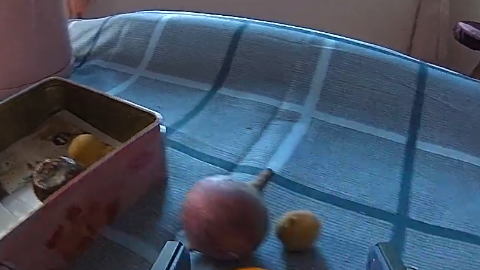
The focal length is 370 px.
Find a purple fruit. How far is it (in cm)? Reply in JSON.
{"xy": [224, 217], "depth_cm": 18.8}
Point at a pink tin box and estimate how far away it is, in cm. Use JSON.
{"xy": [77, 220], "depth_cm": 19.5}
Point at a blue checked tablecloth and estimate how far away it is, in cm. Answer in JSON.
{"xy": [393, 123], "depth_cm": 34.7}
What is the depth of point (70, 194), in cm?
18.6
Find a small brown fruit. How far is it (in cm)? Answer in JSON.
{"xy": [299, 229], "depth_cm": 21.8}
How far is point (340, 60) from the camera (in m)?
0.377
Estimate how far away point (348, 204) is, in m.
0.267
